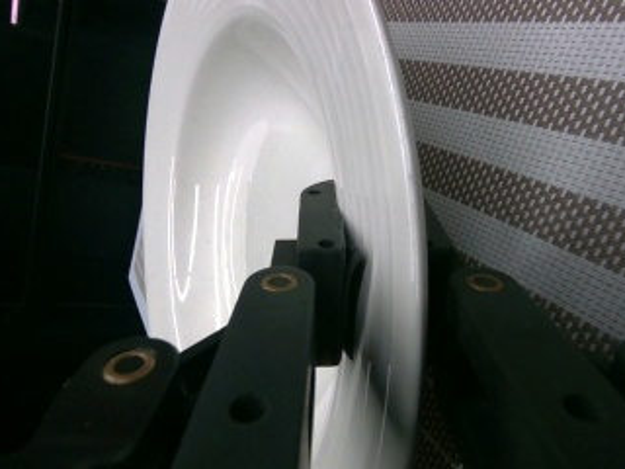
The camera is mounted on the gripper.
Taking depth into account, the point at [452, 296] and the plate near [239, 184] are 0.155 m apart.
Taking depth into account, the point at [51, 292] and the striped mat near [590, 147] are 1.481 m apart.
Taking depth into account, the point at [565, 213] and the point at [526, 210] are 0.009 m apart.
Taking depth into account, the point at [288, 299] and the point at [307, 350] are 0.013 m apart.
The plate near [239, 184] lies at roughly 0.212 m from the camera.
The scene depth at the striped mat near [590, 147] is 0.083 m.
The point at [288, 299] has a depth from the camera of 0.072 m.
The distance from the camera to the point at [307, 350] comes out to 0.061 m.
